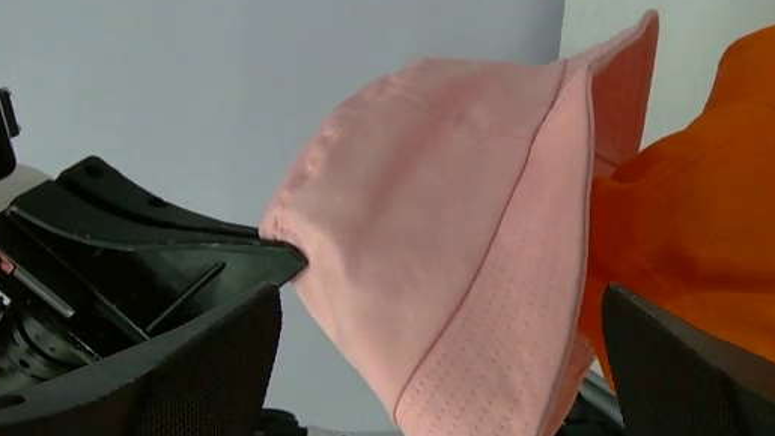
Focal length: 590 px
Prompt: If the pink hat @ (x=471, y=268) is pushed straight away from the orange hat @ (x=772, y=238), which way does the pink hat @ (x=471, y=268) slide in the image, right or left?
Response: left

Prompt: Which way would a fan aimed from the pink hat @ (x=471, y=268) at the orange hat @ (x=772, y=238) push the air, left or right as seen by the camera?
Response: right

